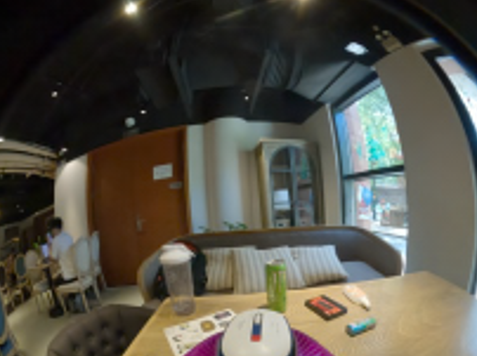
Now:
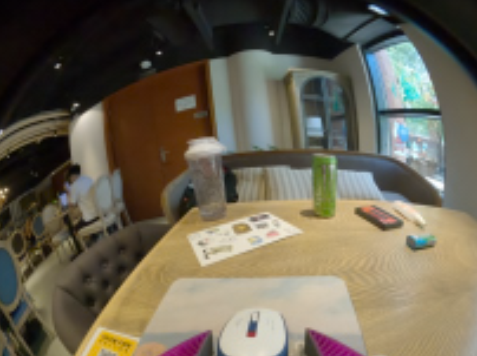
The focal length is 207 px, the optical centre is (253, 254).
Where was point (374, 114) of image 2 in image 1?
[339, 180]
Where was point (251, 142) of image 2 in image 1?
[221, 217]
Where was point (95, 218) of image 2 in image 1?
[74, 278]
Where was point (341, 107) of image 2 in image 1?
[308, 175]
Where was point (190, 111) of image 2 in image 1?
[166, 181]
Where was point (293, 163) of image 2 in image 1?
[259, 244]
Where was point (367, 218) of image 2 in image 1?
[314, 310]
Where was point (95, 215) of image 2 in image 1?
[74, 275]
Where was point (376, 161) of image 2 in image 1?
[339, 232]
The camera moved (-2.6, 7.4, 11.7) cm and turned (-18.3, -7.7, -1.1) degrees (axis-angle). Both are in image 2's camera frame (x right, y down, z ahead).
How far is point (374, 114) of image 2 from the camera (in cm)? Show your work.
In image 1: (339, 180)
Lens distortion: too large to triangulate
Depth by eye ≈ 168.3 cm
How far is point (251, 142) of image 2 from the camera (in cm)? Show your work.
In image 1: (221, 217)
Lens distortion: too large to triangulate
Depth by eye ≈ 251.0 cm
